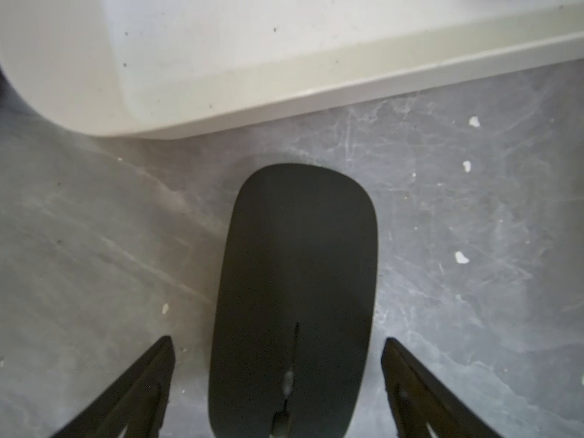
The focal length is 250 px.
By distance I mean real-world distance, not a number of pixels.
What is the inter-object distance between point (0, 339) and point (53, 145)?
0.080 m

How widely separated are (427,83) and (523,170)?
0.055 metres

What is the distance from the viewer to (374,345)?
109mm

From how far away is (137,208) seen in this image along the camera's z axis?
3.86 inches

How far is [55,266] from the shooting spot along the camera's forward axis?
0.096 metres

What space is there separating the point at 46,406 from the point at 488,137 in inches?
8.45

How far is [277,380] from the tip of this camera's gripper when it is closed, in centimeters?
1.3

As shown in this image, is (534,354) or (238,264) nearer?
(238,264)

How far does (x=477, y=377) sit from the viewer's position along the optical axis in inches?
4.52

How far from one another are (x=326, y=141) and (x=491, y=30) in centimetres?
8.2

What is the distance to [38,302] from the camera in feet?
0.313

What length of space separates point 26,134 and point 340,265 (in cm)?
13.7

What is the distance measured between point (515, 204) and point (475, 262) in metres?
0.028

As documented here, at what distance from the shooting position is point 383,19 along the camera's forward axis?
10.4 centimetres

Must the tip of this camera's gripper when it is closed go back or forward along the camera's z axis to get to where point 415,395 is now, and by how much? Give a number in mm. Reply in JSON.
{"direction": "back", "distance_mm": 21}

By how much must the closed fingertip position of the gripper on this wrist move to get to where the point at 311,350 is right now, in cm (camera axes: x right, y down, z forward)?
(1.5, 0.1, 0.4)

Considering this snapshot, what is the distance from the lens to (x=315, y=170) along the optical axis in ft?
0.322

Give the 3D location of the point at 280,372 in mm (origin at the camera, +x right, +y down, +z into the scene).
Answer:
(-5, 58, 100)

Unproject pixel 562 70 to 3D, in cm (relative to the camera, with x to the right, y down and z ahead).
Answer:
(10.9, -5.6, 10.6)

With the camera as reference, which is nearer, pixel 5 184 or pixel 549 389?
pixel 5 184

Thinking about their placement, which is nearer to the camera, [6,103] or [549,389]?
[6,103]

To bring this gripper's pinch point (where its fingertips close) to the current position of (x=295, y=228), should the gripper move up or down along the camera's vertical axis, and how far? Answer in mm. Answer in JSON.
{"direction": "up", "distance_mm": 45}

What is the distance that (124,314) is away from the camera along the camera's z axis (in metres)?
0.099

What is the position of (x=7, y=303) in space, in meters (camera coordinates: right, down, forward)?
(-0.120, 0.033, 0.094)

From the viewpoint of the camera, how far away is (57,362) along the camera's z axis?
0.097m
